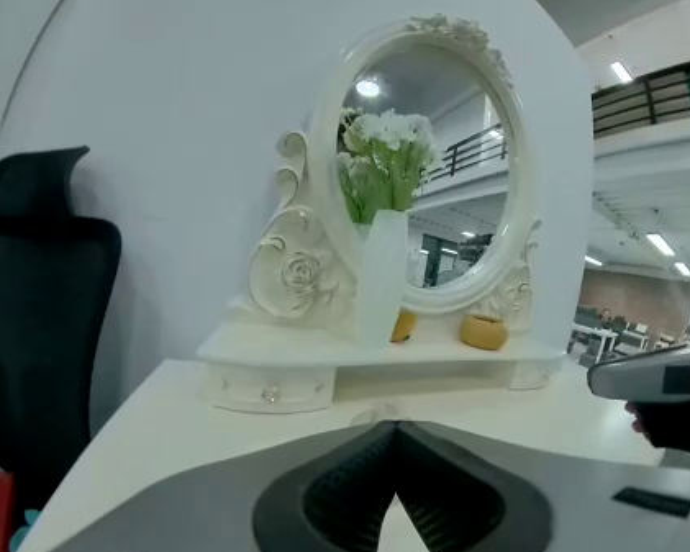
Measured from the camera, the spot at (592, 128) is 606mm away.
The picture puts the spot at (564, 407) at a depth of 337mm.
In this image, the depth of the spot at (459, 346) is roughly 423mm.
